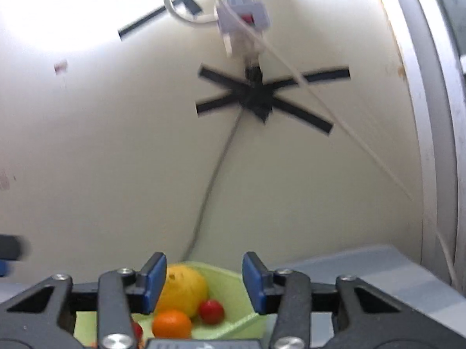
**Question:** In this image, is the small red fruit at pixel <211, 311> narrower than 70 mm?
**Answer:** yes

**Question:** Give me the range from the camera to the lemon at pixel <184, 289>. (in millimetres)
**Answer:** Approximately 283 mm.

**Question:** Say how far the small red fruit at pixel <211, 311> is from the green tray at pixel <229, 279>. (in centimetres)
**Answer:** My estimate is 3.8 cm.

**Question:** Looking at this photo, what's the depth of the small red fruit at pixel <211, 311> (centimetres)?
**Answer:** I'd say 27.7 cm.

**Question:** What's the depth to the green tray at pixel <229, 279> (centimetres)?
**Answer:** That's 28.5 cm.

